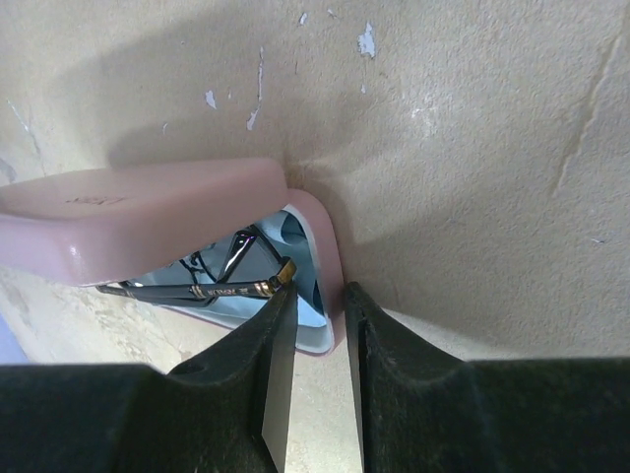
### How far apart, point to point, are the spot at (296, 411) and the spot at (541, 105)?
Options: 13.5 in | 7.5 in
7.5 in

### Need to know the nearer one: the spot at (315, 237) or the spot at (370, 333).
Options: the spot at (370, 333) | the spot at (315, 237)
the spot at (370, 333)

### Camera-to-spot at (541, 105) range?
Options: 1.7 in | 7.5 in | 3.6 in | 15.6 in
3.6 in

### Not the pixel distance, the real one: how far is the spot at (370, 333) from the spot at (315, 237)?
Options: 2.0 in | 1.1 in | 0.6 in
2.0 in

